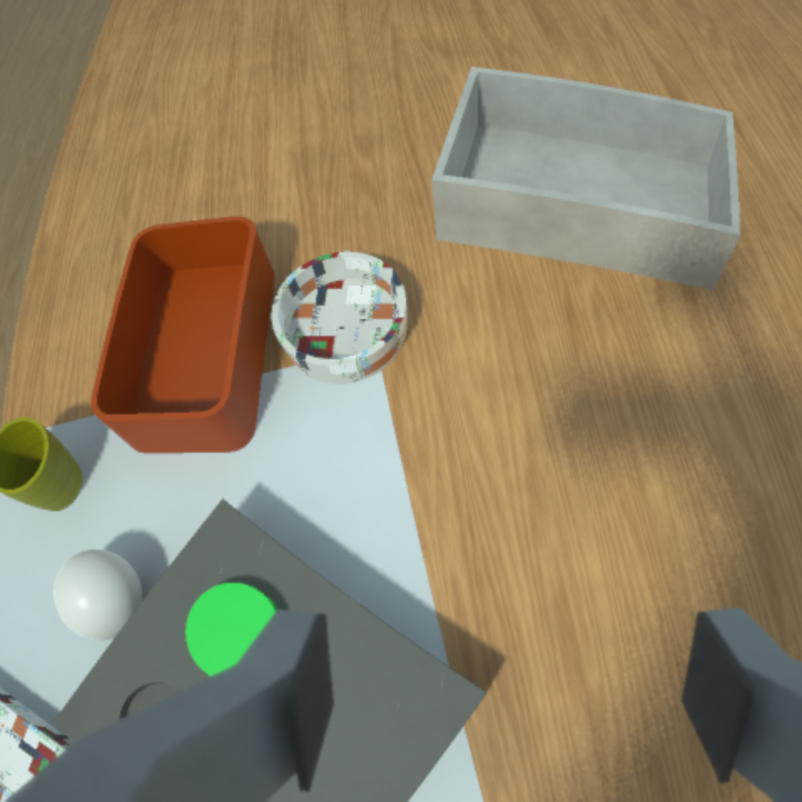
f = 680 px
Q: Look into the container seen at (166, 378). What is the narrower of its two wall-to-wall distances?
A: 9 cm
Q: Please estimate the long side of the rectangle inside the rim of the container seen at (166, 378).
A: 15 cm
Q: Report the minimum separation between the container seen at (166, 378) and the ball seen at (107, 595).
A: 8 cm
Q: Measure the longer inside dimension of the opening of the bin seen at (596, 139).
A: 20 cm
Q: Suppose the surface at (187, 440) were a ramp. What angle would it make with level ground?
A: 90 deg
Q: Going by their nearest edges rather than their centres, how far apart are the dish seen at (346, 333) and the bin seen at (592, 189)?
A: 6 cm
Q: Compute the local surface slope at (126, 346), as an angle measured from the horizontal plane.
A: 90 deg
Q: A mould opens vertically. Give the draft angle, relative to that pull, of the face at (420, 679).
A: 90 deg
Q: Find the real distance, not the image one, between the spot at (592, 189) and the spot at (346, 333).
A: 23 cm
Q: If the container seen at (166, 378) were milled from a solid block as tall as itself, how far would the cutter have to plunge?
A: 5 cm
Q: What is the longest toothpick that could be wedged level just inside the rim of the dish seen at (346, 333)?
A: 8 cm
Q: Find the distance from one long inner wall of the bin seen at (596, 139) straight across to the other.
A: 12 cm
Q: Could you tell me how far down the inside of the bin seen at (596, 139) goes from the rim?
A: 6 cm
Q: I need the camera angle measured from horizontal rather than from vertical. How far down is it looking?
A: 64 deg
